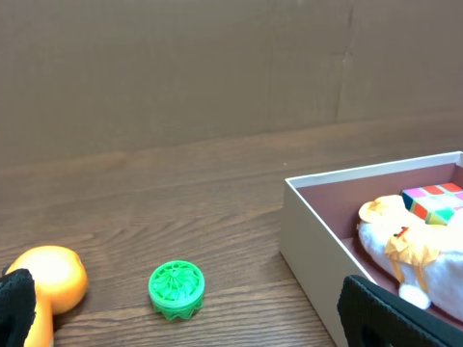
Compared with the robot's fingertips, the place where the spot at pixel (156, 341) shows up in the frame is lower.
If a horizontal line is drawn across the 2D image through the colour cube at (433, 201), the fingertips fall below it.
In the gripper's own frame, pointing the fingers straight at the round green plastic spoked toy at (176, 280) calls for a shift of 0.011 meters left and 0.141 meters down.
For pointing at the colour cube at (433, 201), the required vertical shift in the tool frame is down.
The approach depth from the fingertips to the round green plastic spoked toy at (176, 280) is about 0.145 meters.
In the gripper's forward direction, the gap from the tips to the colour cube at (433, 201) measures 0.188 meters.
